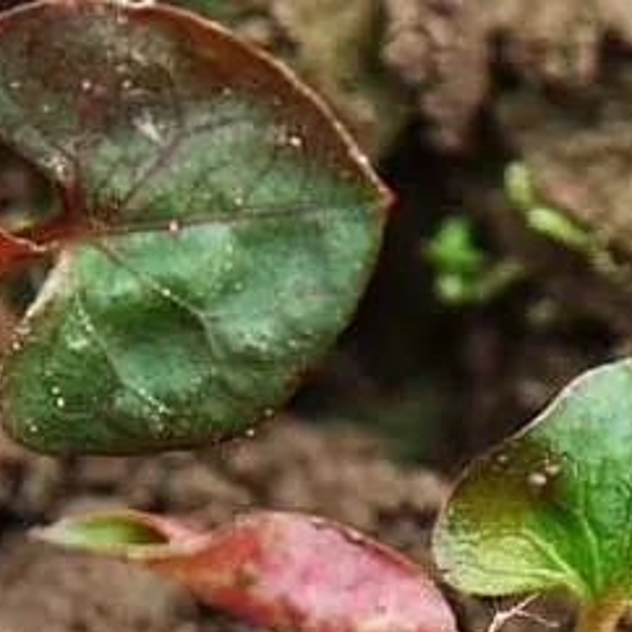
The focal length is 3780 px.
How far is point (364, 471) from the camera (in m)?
0.43
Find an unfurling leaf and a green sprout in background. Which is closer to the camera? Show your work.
Unfurling leaf: pixel (285, 578), depth ≈ 35.7 cm
Green sprout in background: pixel (557, 223), depth ≈ 42.5 cm
Compare the depths: 35.7 < 42.5
Closer: unfurling leaf
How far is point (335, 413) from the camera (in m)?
0.44
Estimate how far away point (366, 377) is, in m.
0.44
